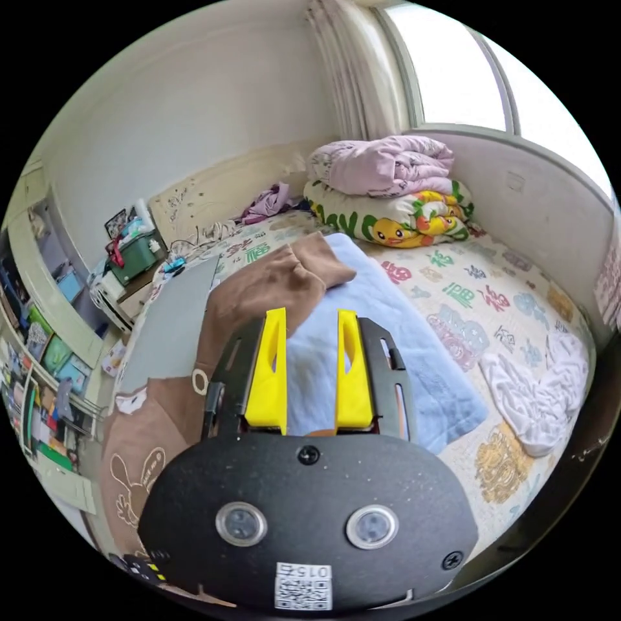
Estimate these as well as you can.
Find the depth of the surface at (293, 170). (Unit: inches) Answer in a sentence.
The distance between the lens and the surface at (293, 170) is 62.3 in.
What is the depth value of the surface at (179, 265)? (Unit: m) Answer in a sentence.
Relative to the camera, the surface at (179, 265) sits at a depth of 1.291 m.
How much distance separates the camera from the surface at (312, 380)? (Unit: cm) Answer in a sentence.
From where the picture was taken, the surface at (312, 380) is about 21.5 cm away.
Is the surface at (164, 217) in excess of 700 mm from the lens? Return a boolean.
true
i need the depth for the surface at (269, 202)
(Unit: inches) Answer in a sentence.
The surface at (269, 202) has a depth from the camera of 61.0 in.
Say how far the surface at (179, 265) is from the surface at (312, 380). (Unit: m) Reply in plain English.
Straight-line distance, the surface at (179, 265) to the surface at (312, 380): 1.603 m.
